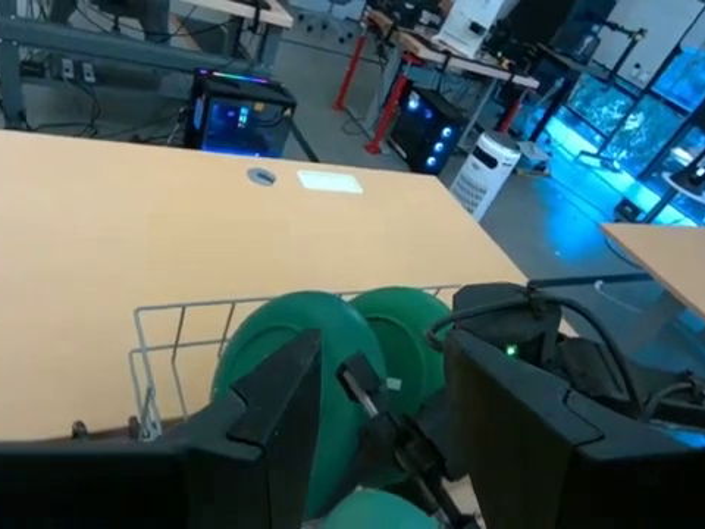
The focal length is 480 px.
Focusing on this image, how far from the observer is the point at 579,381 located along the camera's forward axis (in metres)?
0.381

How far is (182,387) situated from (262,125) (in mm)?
1921

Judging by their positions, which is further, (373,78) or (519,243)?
(373,78)

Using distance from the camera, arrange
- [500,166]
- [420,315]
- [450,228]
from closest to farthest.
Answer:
[420,315] < [450,228] < [500,166]

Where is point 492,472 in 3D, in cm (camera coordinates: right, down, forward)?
(2.4, 3.5, 8.0)

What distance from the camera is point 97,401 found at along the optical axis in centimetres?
59.4

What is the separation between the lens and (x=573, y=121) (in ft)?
15.569

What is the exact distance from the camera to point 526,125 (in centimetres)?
461.7

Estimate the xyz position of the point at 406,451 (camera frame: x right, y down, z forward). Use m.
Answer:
(0.041, 0.147, 0.371)

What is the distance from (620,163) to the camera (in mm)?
4367

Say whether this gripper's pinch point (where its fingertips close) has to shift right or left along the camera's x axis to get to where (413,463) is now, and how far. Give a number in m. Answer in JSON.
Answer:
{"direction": "right", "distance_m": 0.040}

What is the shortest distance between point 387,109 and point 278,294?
2.797m

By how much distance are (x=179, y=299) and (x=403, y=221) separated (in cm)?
67.3

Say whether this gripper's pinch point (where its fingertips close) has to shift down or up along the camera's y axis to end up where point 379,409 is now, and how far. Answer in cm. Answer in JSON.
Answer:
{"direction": "down", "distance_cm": 9.8}

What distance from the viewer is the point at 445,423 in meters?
0.372

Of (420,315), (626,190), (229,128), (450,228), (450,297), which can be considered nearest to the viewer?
(420,315)

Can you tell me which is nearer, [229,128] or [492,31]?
[229,128]

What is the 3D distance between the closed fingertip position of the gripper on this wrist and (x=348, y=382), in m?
0.302

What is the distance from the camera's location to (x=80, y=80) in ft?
7.234

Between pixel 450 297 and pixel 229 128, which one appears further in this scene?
pixel 229 128

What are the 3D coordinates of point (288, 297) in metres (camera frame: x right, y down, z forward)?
(-0.073, 0.037, 0.538)

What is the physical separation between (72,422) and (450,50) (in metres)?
3.325

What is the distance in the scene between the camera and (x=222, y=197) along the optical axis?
1.054 m

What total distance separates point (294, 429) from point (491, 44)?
4363mm

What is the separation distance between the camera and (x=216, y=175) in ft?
3.657

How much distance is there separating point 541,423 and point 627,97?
5096mm

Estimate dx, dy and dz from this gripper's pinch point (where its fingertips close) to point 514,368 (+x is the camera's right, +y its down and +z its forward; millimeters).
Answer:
(22, -2, -25)
